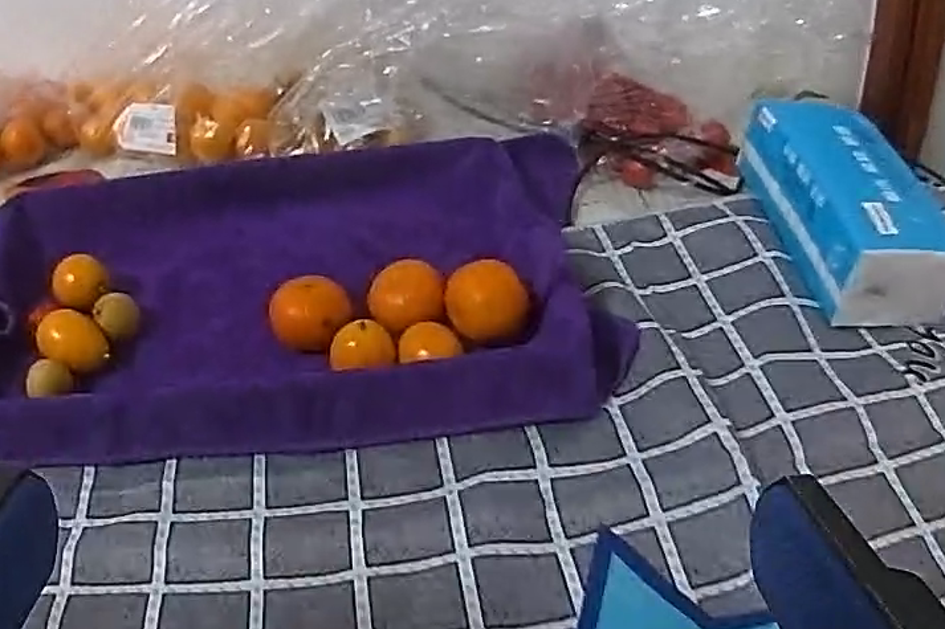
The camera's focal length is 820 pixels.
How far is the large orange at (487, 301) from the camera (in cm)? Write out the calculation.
Real span ≈ 4.1 cm
Edges: (447, 312), (528, 292)
Apparent span = √((528 - 447)² + (312 - 292)²) = 83 px
Depth = focal length × real span / apparent span = 820 × 4.1 / 83 = 40.5 cm
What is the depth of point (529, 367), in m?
0.37
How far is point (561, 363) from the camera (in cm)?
36.7
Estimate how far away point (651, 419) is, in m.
0.37
